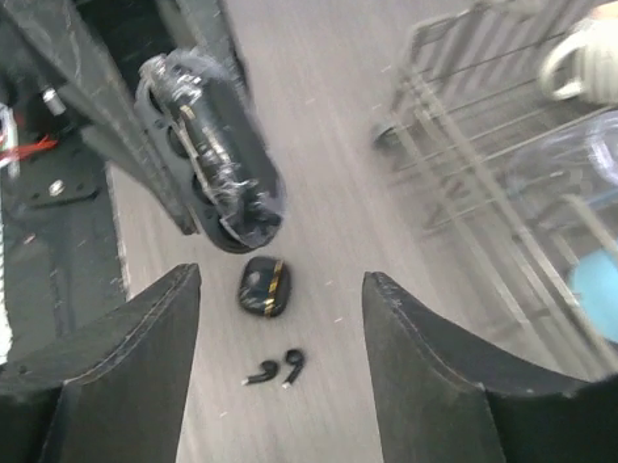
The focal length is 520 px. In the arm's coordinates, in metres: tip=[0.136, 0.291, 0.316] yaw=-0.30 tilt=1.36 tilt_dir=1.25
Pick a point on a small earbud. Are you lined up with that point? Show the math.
Small earbud: pixel (269, 367)
Going straight down, the gripper lands at: (254, 419)
Gap right in the image ≈ 0.010 m
Gap up in the image ≈ 0.039 m
Image right, in the arm's axes = (cos(yaw), sin(yaw)) = (cos(-0.30), sin(-0.30)) = (0.955, -0.296)
Image up, in the arm's axes = (-sin(yaw), cos(yaw)) = (0.296, 0.955)
Move = gap right × image right + gap up × image up = 0.010 × (0.955, -0.296) + 0.039 × (0.296, 0.955) = (0.021, 0.034) m
Goal = tip + move = (0.136, 0.291) + (0.021, 0.034) = (0.157, 0.325) m
Distance to move = √(0.021² + 0.034²) = 0.040 m
Lined up (within 0.02 m)? 0.040 ≥ 0.02, so no
